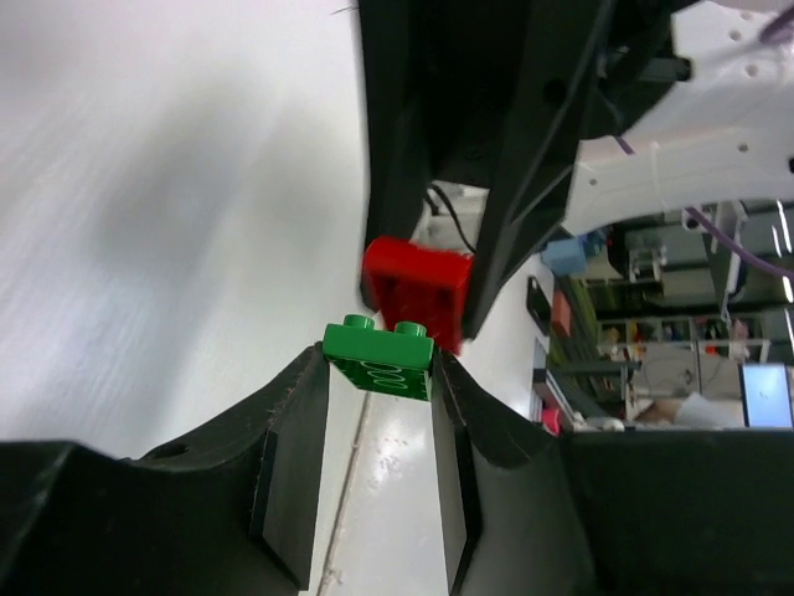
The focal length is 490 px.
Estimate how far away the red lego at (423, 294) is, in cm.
16.7
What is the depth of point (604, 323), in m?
5.53
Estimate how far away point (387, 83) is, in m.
0.17
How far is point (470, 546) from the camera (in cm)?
7.4
